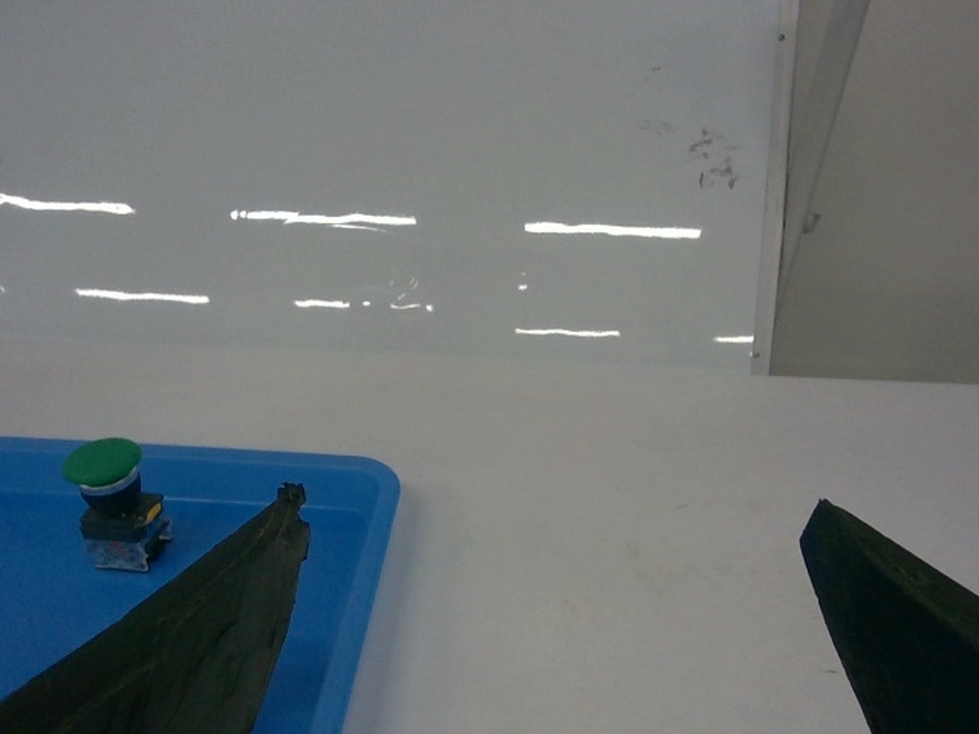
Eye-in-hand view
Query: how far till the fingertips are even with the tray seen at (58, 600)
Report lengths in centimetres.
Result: About 15.7 cm.
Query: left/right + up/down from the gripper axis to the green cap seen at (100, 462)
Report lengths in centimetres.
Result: 23.2 cm left, 14.0 cm down.
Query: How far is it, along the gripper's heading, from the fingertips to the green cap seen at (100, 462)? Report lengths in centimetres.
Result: About 19.0 cm.
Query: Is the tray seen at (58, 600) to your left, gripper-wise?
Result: Yes.
